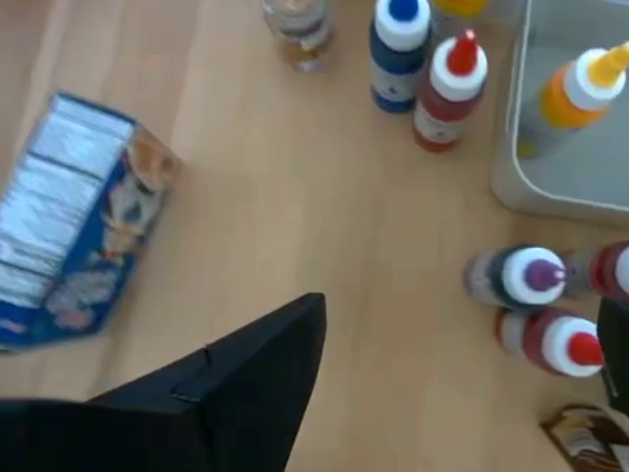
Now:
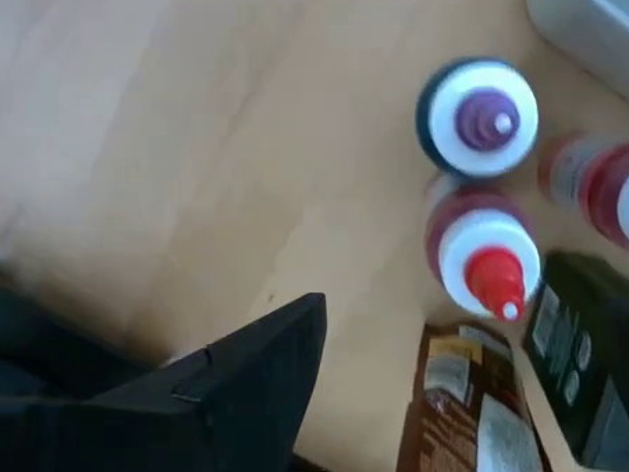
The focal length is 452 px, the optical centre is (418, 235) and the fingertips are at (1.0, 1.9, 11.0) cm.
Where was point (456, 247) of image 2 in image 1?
[557, 344]
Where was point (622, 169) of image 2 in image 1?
[610, 264]
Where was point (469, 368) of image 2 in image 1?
[590, 432]
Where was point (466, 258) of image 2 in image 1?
[566, 347]
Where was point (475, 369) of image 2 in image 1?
[594, 431]
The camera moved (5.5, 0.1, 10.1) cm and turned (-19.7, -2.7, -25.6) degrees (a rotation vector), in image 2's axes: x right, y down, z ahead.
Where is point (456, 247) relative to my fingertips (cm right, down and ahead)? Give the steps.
Match in image 1: (557, 344)
Lens distortion: small
Corrected for the turn = (557, 344) rotated by (19.7, 2.7, 25.6) degrees = (548, 244)
Shift in x = 548 - 456 = 92 px
Pixels from centre = 548 - 418 = 130 px
Depth = (focal length * move right - pixels from centre * move ahead) / shift = (452 * 5.5 - 130 * 10.1) / 92 = (2486 - 1313) / 92 = 1173 / 92 = 12.8 cm
Right of the camera = (x - centre x) * depth / focal length = (456 - 418) * 12.8 / 452 = 1.1 cm
Down from the camera = (y - centre y) * depth / focal length = (247 - 235) * 12.8 / 452 = 0.3 cm
Offset = (right, down, depth) - fingertips = (1.1, 0.3, 12.8) - (1.0, 1.9, 11.0) = (0.1, -1.6, 1.8) cm
Between the fingers? no
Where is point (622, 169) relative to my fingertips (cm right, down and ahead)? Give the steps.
Match in image 1: (610, 264)
Lens distortion: small
Corrected for the turn = (610, 264) rotated by (19.7, 2.7, 25.6) degrees = (638, 199)
Shift in y = 199 - 169 = 30 px
Pixels from centre = 199 - 235 = -36 px
Depth = (focal length * move down - pixels from centre * move ahead) / shift = (452 * 0.1 - (-36) * 10.1) / 30 = (45.2 - (-363.6)) / 30 = 408.8 / 30 = 13.6 cm
Right of the camera = (x - centre x) * depth / focal length = (622 - 418) * 13.6 / 452 = 6.1 cm
Down from the camera = (y - centre y) * depth / focal length = (169 - 235) * 13.6 / 452 = -2.0 cm
Offset = (right, down, depth) - fingertips = (6.1, -2.0, 13.6) - (1.0, 1.9, 11.0) = (5.1, -3.9, 2.6) cm
Between the fingers? no
